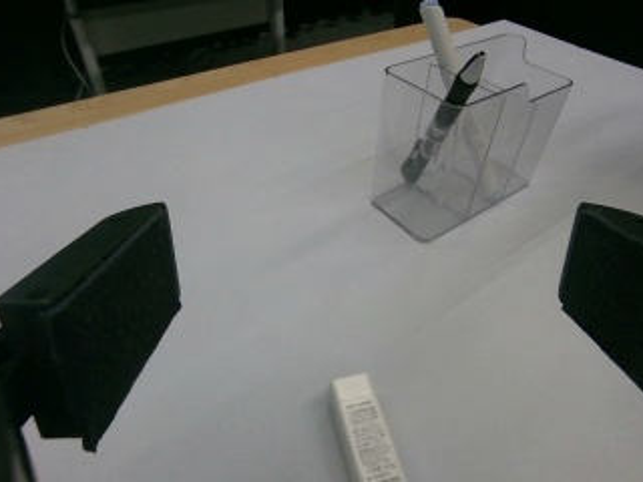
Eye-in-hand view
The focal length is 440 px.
<question>How do point [181, 370] and point [585, 39] compare, which is closer to the camera?</question>
<answer>point [181, 370]</answer>
<question>How do point [577, 197] and point [258, 284] compare, which is closer to the camera?</question>
<answer>point [258, 284]</answer>
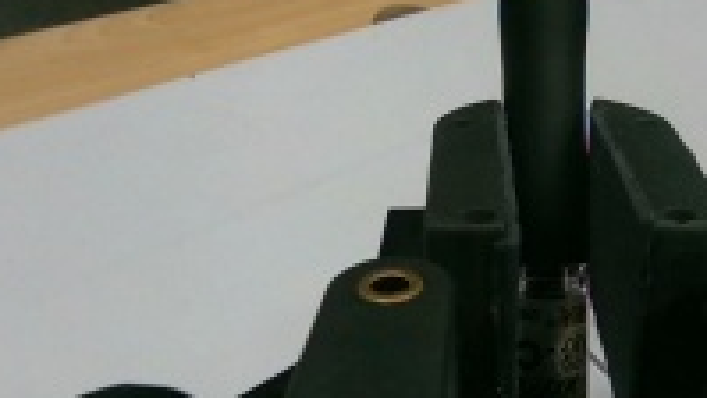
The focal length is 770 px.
<question>How do point [616, 72] and point [90, 232] compare, which is closer to the camera?</question>
<answer>point [90, 232]</answer>
<question>How do point [90, 55] and point [19, 179] compare, which is closer to the camera?</question>
<answer>point [19, 179]</answer>
